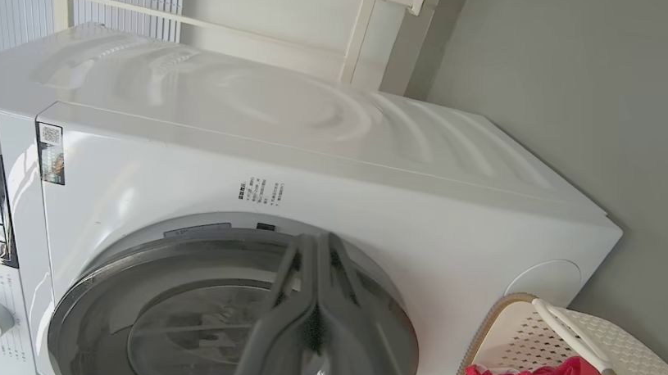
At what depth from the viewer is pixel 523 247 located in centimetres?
52.5

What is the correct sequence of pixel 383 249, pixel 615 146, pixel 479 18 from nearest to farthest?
pixel 383 249
pixel 615 146
pixel 479 18

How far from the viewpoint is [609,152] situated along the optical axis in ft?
2.04

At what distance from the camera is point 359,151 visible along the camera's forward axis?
1.751 ft

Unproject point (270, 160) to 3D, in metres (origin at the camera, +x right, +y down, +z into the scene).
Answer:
(-0.070, -0.029, 0.436)

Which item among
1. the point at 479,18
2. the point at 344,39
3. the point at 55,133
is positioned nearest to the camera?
the point at 55,133

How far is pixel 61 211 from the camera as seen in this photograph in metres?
0.42

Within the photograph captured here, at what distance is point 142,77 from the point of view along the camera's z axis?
0.56 meters

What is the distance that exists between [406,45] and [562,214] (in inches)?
36.28

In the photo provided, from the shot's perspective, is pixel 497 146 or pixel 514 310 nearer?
pixel 514 310

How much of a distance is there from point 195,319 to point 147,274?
0.12m

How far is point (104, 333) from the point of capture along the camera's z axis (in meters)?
0.48

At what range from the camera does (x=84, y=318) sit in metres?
0.45

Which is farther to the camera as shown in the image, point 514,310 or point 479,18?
point 479,18

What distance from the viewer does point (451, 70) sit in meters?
1.18

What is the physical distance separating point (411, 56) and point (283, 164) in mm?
950

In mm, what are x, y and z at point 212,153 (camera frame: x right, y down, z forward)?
(-128, -36, 418)

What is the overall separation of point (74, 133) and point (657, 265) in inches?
27.12

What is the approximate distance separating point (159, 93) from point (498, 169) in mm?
497

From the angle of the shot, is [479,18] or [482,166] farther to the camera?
[479,18]

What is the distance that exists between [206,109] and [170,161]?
12.8cm

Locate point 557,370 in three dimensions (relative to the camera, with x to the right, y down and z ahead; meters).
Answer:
(0.293, 0.241, 0.528)

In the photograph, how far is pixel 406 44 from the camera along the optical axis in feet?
4.32
